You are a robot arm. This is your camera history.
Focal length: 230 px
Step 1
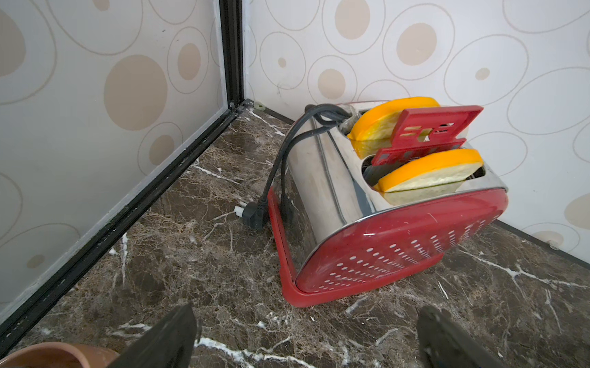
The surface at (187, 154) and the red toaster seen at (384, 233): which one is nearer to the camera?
The red toaster seen at (384, 233).
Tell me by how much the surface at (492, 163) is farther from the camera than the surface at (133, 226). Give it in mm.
About 95 mm.
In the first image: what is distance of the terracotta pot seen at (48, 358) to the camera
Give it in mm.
About 183 mm.
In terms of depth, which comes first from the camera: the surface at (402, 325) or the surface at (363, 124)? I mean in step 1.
The surface at (363, 124).
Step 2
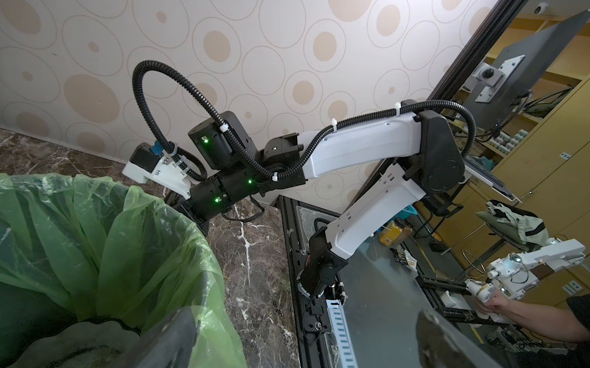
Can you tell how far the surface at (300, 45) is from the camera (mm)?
About 548 mm.
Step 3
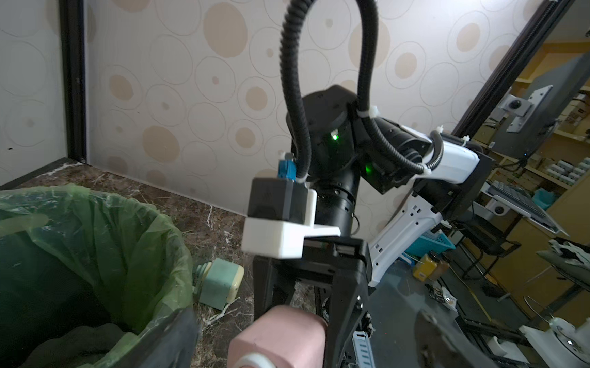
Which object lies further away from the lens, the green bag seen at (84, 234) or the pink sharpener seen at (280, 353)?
The green bag.
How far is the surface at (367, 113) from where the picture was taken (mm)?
About 203 mm.
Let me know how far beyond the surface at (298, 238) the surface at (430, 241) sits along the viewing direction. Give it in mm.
About 675 mm.
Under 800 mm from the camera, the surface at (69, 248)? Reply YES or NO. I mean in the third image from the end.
YES.
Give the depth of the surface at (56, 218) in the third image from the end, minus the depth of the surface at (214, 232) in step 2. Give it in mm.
-234 mm.
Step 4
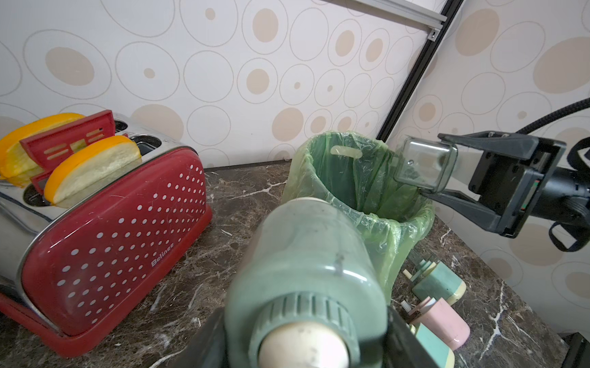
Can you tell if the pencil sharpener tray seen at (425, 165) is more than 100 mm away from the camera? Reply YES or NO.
YES.
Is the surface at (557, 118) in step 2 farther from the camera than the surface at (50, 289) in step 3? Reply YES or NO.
YES.
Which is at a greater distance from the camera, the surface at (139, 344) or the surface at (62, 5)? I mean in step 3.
The surface at (62, 5).
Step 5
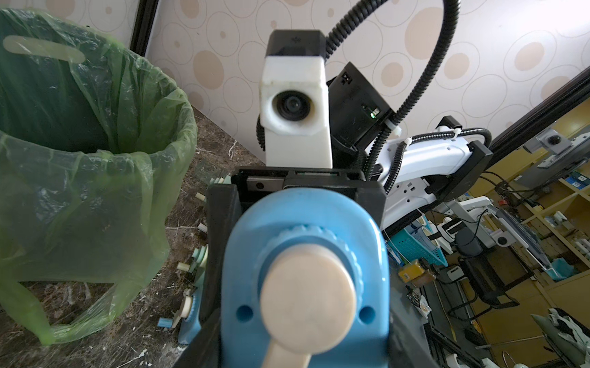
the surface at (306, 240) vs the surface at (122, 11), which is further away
The surface at (122, 11).
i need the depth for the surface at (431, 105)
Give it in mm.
About 642 mm.
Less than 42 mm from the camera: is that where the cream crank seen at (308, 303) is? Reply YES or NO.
NO.
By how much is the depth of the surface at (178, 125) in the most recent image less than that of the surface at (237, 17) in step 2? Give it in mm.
200 mm.
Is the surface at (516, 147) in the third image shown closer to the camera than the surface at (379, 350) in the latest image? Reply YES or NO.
NO.
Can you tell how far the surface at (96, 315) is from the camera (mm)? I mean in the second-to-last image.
About 292 mm.
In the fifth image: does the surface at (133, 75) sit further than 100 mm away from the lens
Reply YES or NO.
YES.
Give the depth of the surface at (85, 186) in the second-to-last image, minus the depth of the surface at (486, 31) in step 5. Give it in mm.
-288 mm.
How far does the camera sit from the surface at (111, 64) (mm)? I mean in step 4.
About 426 mm.
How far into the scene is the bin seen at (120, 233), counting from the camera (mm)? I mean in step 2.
About 225 mm.
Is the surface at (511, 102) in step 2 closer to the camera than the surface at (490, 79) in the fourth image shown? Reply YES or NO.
YES.
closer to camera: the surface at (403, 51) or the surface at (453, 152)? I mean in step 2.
The surface at (453, 152).
